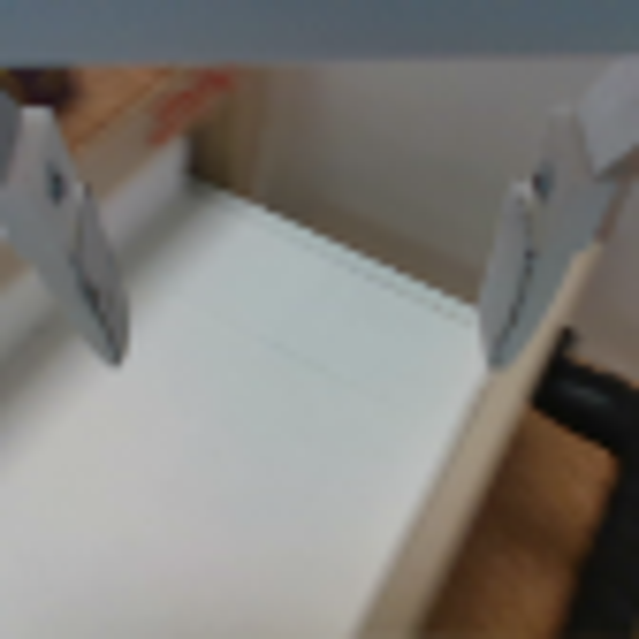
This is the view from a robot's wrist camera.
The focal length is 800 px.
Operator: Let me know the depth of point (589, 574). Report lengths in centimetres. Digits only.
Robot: 33.3
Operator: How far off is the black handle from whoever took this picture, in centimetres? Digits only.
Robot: 38.2
